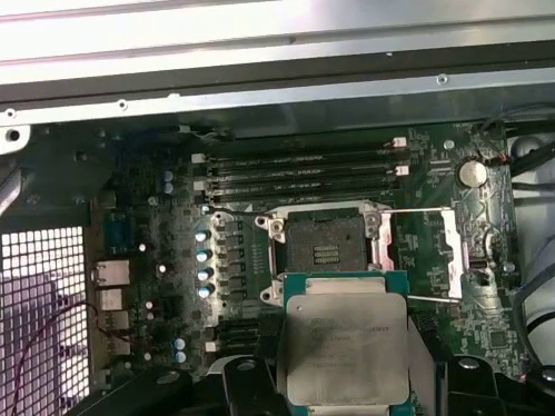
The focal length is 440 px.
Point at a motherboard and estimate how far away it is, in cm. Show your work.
Pixel: (209, 218)
Endpoints: (103, 250), (516, 250)
Size in the image = 516 - 103 = 413 px
Actual size ≈ 30.1 cm
Distance from the camera = focal length * actual size / size in the image = 440 * 30.1 / 413 = 32.1 cm
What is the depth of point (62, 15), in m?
0.372
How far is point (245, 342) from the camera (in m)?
0.321
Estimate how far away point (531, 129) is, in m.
0.347
